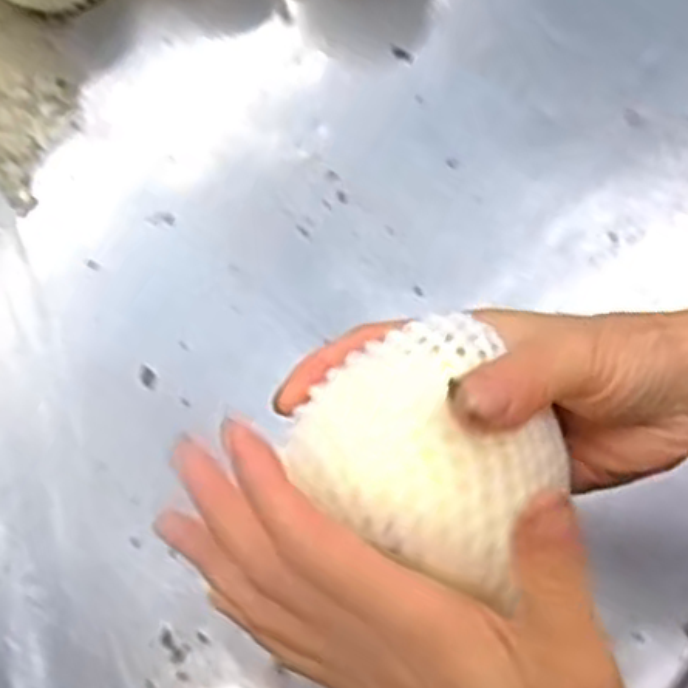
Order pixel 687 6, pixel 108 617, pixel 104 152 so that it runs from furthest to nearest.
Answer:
pixel 687 6 → pixel 104 152 → pixel 108 617

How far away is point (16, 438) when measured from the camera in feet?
1.171

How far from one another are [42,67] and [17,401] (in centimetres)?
28.9

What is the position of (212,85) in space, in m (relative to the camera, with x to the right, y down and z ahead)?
(-0.076, -0.150, 0.589)

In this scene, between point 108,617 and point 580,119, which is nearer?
point 108,617

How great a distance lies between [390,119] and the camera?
584 millimetres

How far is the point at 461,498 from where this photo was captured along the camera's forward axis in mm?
292

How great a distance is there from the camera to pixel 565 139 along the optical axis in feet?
1.934

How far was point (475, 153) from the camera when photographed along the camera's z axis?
1.909 ft

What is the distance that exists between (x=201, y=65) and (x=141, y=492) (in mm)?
250

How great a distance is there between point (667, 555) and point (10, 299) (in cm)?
40.0

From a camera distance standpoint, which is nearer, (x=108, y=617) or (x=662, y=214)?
(x=108, y=617)

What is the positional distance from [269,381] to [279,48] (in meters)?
0.204

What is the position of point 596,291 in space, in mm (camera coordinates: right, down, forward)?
(139, -29, 565)

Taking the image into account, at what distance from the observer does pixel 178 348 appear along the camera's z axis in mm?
535

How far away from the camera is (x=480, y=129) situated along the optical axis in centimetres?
58.5

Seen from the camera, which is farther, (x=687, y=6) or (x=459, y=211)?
(x=687, y=6)

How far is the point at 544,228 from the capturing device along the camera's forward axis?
1.881ft

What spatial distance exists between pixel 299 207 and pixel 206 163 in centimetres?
5.9

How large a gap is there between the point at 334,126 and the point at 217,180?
0.074 metres

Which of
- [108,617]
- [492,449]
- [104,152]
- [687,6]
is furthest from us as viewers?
[687,6]

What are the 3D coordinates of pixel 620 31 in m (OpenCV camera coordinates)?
(0.168, -0.189, 0.615)

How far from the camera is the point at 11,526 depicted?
0.344 meters
